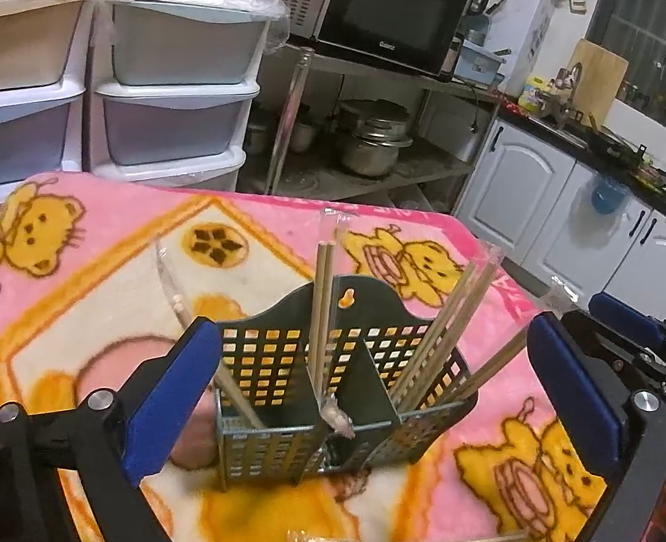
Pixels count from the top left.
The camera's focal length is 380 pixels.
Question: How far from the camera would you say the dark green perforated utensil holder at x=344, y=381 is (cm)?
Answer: 29.5

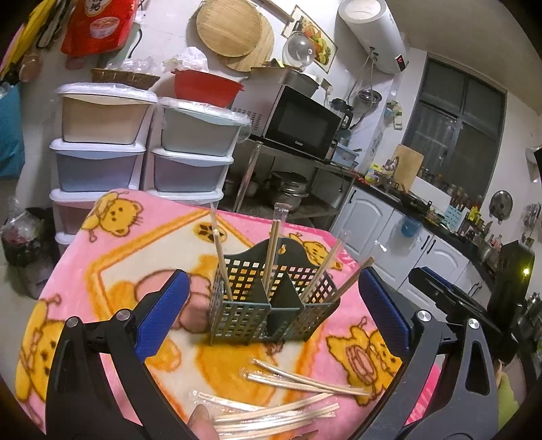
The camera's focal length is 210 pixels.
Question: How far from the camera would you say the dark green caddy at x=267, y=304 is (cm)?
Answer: 24.0

